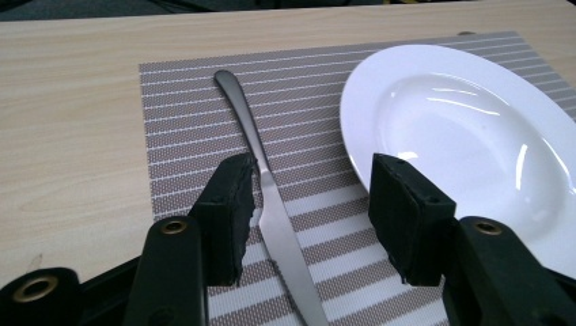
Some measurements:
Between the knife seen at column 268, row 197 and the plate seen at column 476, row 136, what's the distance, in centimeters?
19.3 centimeters
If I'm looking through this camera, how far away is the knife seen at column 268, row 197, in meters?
0.204 meters
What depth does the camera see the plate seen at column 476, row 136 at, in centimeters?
25.8 centimeters
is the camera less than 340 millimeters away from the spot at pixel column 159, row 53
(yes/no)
Yes
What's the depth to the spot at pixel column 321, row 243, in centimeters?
19.6 centimeters
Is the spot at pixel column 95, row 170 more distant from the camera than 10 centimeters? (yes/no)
Yes
